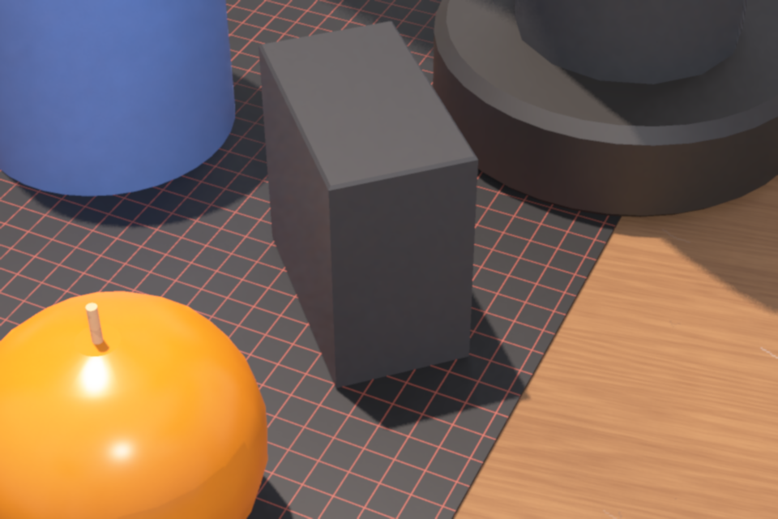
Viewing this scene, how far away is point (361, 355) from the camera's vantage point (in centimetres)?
39.9

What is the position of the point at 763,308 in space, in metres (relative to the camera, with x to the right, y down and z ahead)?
(0.110, 0.014, 0.431)

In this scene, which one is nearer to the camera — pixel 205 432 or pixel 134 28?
pixel 205 432

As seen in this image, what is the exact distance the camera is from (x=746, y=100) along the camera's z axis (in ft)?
1.47

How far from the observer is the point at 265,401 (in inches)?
15.81

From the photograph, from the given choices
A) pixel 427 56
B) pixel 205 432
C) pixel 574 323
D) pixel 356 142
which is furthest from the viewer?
pixel 427 56

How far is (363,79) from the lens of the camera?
0.39 metres

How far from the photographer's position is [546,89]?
45.3 centimetres

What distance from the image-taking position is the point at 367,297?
38.6 cm

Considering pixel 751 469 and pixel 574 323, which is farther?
pixel 574 323

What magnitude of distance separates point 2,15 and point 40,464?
0.555 ft

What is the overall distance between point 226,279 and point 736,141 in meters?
0.16

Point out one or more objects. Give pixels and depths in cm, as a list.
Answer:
- box (369, 200): 36.5 cm

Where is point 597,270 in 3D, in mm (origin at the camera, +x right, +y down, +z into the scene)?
(63, 3, 444)

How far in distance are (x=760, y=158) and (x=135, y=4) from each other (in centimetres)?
19.7

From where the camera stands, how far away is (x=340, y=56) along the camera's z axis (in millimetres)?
402

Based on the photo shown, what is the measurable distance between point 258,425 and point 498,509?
0.240ft

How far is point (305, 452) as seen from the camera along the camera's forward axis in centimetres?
38.8
